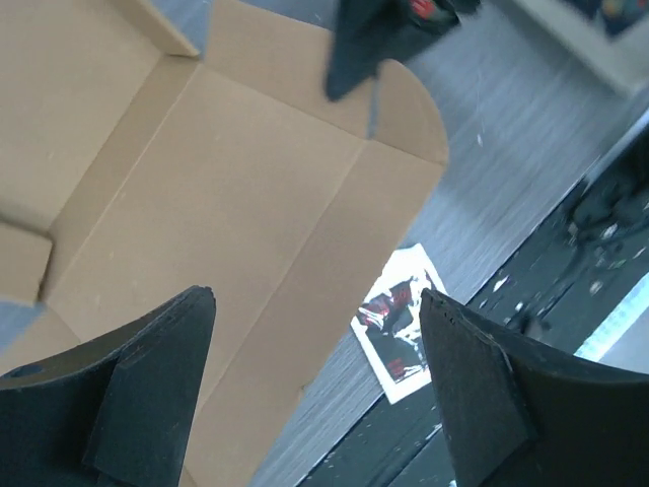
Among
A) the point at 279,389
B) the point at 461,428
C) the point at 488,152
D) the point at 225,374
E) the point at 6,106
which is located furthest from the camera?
the point at 488,152

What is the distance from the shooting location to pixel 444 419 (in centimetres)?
11.8

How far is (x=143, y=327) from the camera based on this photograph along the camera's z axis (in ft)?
0.33

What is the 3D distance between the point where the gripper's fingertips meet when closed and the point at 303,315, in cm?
10.5

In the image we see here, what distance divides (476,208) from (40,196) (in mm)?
396

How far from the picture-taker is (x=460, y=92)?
375 mm

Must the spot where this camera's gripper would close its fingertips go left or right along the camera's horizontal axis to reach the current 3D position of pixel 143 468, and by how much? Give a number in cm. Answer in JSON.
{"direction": "left", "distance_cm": 3.8}

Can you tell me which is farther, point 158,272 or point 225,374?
point 158,272

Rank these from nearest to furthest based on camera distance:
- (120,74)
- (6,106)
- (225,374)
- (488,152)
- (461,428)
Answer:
(461,428)
(225,374)
(6,106)
(120,74)
(488,152)

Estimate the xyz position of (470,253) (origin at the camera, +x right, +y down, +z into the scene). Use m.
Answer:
(0.136, 0.007, 0.375)

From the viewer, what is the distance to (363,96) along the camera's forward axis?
24.6cm

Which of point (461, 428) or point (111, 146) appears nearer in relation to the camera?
point (461, 428)

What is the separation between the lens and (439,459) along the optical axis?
36.9 cm

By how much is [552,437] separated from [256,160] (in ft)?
0.87

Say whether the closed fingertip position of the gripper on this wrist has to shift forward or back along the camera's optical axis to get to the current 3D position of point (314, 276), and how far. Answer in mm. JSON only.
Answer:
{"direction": "forward", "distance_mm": 105}

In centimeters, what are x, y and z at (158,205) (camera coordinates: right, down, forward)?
(-13.9, -3.4, 33.0)

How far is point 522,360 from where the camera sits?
76mm

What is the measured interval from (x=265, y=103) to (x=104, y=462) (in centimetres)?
26.9

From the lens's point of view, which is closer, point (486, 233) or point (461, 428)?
point (461, 428)

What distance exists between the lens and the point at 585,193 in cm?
37.4

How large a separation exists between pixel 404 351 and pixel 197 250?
0.21 m

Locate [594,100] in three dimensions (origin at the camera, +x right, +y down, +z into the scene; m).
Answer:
(0.256, -0.138, 0.374)

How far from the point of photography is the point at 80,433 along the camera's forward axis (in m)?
0.07

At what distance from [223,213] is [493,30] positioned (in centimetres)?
30.6

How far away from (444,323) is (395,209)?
128 mm

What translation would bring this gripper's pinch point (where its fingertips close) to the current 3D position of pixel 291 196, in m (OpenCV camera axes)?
(-0.020, -0.052, 0.126)

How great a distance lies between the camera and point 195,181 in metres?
0.32
